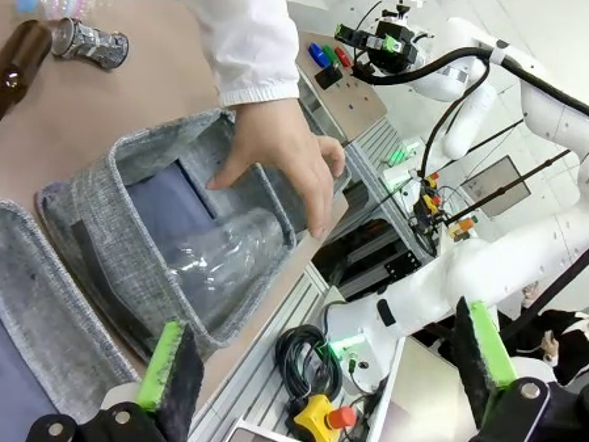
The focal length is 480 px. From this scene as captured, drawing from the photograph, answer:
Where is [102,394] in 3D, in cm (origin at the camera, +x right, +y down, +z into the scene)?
(-16.6, 15.1, 37.3)

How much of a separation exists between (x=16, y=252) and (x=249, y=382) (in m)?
0.507

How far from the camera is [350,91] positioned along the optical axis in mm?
2325

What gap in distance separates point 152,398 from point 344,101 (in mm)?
2155

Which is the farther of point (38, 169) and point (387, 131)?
point (387, 131)

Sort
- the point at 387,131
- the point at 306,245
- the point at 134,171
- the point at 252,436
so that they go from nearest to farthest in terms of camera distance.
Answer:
the point at 134,171, the point at 252,436, the point at 306,245, the point at 387,131

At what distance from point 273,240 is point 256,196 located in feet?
0.224

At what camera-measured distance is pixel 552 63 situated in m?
2.893

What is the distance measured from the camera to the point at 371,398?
1014mm

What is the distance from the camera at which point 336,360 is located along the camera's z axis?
0.943 m

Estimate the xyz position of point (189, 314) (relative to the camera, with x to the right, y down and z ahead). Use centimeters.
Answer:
(-9.4, 8.4, 41.6)

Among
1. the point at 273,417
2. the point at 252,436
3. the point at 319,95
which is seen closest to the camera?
the point at 252,436

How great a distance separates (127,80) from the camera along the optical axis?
2.174ft

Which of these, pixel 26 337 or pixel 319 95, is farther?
pixel 319 95

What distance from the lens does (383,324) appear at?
3.133 feet

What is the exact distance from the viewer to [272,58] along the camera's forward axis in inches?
17.06

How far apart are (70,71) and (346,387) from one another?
2.588 feet

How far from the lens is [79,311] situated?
353 mm

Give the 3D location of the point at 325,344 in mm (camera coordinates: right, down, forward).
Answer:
(63, 252, 950)

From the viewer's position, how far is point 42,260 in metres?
0.351

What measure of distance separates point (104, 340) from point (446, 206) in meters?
2.435

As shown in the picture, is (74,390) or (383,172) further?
(383,172)

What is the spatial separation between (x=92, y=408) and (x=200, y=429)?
307mm
